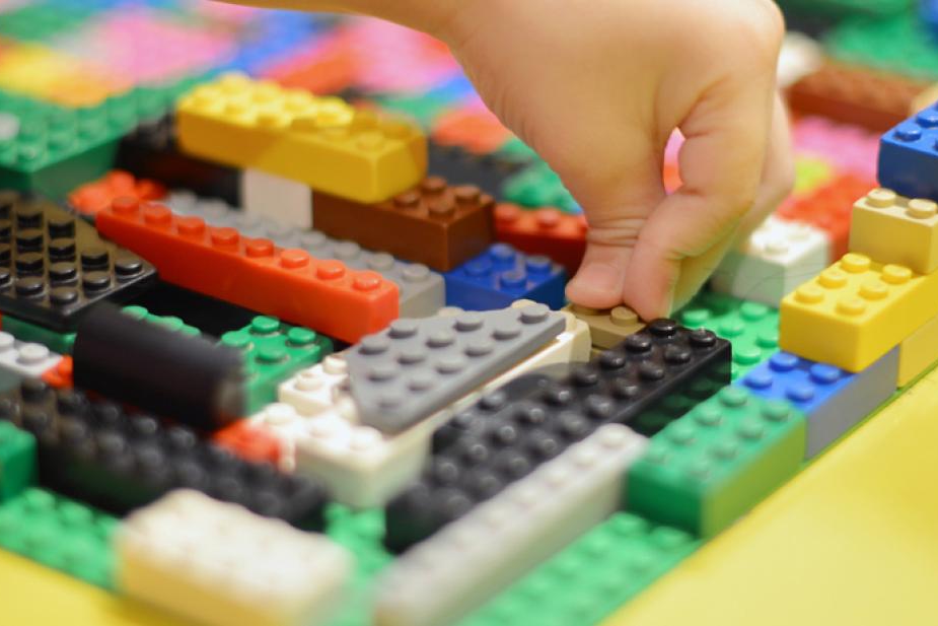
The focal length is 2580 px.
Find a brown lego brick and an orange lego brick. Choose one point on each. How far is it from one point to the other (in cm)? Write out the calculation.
Brown lego brick: pixel (415, 222), depth ≈ 49.1 cm
Orange lego brick: pixel (253, 271), depth ≈ 47.7 cm
Offset in the image plane ≈ 3.1 cm
Depth offset = 49.1 - 47.7 = 1.4 cm
Total distance = sqrt(offset in the image plane^2 + depth offset^2) = sqrt(3.1^2 + 1.4^2) = 3.4 cm
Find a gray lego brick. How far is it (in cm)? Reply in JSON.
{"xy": [326, 246], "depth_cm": 49.5}
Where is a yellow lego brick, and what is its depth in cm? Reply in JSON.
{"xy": [301, 139], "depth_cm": 50.2}
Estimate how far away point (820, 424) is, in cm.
45.0
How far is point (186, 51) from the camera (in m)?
0.624
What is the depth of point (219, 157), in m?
0.518
